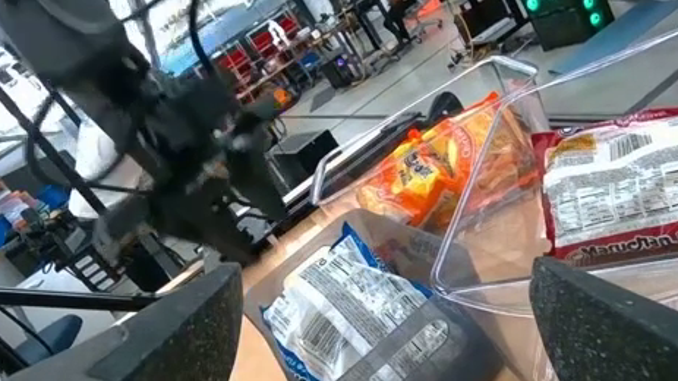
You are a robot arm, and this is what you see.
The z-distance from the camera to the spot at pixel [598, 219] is 30 cm.
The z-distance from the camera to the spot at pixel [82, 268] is 310 cm.
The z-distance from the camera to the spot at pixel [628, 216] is 29 cm.
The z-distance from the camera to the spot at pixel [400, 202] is 50 cm.
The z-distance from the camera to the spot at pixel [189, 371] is 7 cm.
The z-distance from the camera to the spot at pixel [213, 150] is 37 cm.
